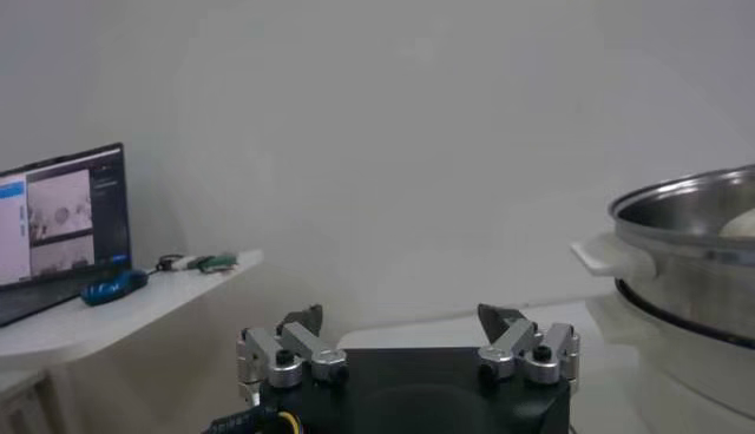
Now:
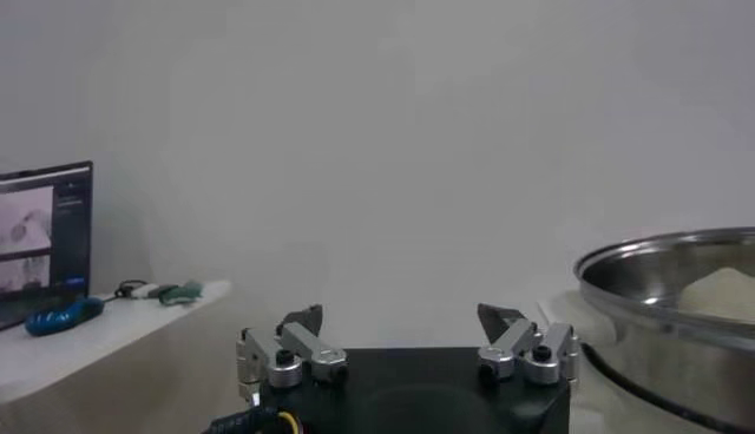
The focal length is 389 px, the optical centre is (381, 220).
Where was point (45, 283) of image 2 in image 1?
[91, 261]
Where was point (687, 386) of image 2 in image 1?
[732, 311]
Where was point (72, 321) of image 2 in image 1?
[122, 290]
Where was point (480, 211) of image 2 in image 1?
[506, 166]
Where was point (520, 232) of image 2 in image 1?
[548, 185]
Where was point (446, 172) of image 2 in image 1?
[469, 129]
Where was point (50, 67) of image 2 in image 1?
[72, 54]
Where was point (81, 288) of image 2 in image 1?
[124, 263]
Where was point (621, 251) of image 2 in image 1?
[657, 193]
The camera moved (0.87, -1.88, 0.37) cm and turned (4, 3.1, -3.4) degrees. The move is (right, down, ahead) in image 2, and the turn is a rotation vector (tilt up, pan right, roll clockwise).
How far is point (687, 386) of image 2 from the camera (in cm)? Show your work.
In image 1: (732, 311)
Lens distortion: small
With the camera's turn undone = (732, 311) rotated by (-4, -3.1, 3.4) degrees = (696, 355)
Disparity in y = 355 − 386 = -31 px
Pixels from centre = 355 − 220 = 135 px
Depth = (focal length × move down − pixels from centre × move ahead) / disparity = (389 × (-1.88) − 135 × 0.37) / (-31) = (-731.32 − 49.95) / (-31) = -781.27 / (-31) = 25.2 cm
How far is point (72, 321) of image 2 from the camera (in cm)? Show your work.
In image 1: (122, 290)
Lens distortion: small
With the camera's turn undone = (122, 290) rotated by (-4, -3.1, 3.4) degrees = (82, 305)
Disparity in y = 305 − 321 = -16 px
Pixels from centre = 305 − 220 = 85 px
Depth = (focal length × move down − pixels from centre × move ahead) / disparity = (389 × (-1.88) − 85 × 0.37) / (-16) = (-731.32 − 31.45) / (-16) = -762.77 / (-16) = 47.7 cm
